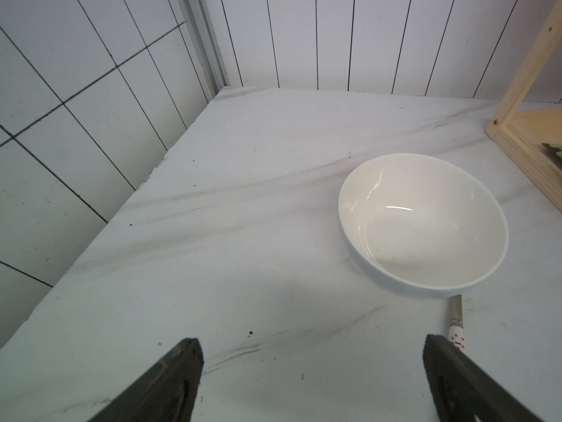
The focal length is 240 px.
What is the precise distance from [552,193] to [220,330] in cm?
34.4

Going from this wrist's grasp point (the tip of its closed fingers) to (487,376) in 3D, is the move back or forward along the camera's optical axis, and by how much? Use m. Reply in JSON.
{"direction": "back", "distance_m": 0.040}

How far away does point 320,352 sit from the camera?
17.3cm

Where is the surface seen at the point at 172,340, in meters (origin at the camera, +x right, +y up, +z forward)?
(-0.084, -0.095, 0.196)

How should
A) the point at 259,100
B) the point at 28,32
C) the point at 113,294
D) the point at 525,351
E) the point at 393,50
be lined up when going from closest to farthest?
the point at 525,351
the point at 113,294
the point at 28,32
the point at 393,50
the point at 259,100

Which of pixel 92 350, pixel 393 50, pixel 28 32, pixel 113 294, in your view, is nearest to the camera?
pixel 92 350

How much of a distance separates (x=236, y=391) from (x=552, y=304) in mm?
251

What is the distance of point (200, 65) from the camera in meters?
0.44

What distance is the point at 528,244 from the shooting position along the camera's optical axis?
0.638 feet

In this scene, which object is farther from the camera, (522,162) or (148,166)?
(148,166)

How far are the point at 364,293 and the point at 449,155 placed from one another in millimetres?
212

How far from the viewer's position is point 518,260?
188 mm

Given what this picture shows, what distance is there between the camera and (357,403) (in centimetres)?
15.3

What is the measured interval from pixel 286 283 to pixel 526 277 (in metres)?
0.20

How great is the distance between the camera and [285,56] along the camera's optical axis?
0.40m

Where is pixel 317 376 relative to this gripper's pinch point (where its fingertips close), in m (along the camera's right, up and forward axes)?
(0.016, -0.059, 0.071)

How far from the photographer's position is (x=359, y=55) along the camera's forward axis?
1.214 feet

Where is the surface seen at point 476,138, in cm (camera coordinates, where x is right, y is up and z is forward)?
(26.4, 9.2, 29.3)

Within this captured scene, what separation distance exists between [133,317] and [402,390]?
0.21 meters

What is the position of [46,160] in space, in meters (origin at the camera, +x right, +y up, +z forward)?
(-0.251, 0.051, 0.284)

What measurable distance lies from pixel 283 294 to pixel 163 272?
117mm

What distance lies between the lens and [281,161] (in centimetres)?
30.9

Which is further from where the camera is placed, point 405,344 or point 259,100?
point 259,100

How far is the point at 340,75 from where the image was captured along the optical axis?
39.8 cm

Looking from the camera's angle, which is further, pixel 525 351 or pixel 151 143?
pixel 151 143

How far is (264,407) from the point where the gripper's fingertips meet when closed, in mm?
101

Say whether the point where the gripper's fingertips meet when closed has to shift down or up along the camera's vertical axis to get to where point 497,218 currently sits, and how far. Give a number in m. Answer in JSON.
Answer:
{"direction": "up", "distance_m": 0.046}
